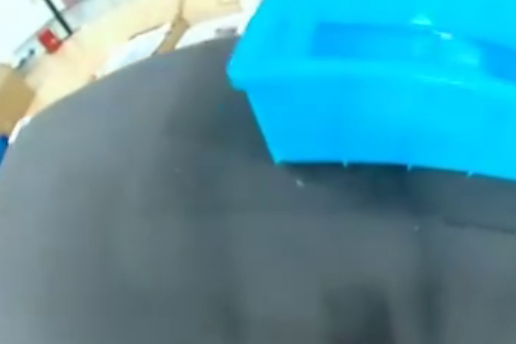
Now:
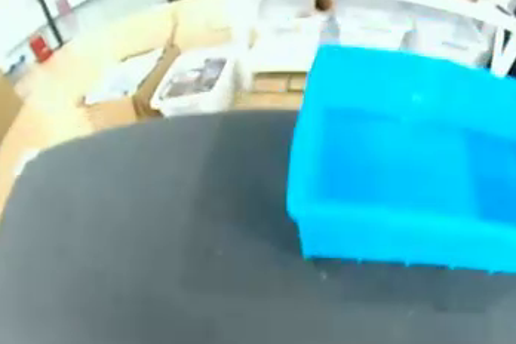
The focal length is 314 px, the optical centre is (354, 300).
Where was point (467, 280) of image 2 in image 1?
[494, 194]
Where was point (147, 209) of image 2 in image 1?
[117, 141]
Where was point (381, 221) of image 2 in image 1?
[356, 78]
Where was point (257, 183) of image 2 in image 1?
[232, 97]
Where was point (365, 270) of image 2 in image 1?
[356, 176]
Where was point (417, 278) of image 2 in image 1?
[426, 186]
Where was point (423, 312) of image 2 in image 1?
[435, 228]
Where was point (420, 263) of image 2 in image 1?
[429, 167]
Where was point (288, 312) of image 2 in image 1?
[254, 229]
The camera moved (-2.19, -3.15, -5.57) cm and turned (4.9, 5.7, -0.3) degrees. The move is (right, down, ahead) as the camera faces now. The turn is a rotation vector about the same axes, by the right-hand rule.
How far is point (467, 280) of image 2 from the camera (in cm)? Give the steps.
Match in image 1: (494, 194)
Lens distortion: too large to triangulate
Estimated depth ≈ 22.6 cm
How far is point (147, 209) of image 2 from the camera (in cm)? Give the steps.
Match in image 1: (117, 141)
Lens distortion: too large to triangulate
Estimated depth ≈ 20.6 cm
